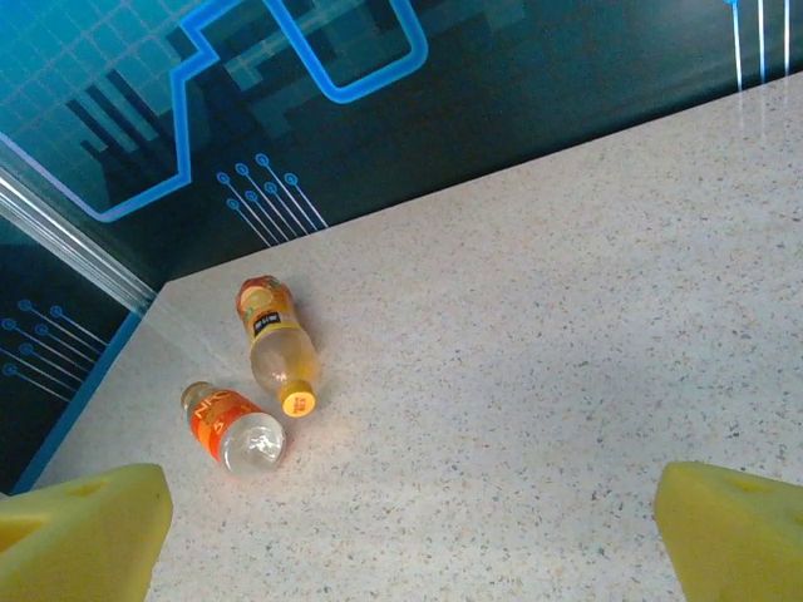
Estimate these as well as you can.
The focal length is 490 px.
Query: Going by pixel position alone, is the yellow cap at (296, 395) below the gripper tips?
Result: no
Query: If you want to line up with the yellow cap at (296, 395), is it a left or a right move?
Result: left
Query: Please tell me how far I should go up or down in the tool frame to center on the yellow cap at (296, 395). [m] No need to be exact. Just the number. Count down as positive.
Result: 0.19
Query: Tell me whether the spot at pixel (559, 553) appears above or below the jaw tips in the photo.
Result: below
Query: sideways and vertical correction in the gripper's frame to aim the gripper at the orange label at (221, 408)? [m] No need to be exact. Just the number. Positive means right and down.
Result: -0.17, 0.20
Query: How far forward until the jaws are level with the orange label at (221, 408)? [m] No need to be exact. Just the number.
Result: 0.28
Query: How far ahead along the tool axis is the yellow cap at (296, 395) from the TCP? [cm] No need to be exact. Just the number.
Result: 28
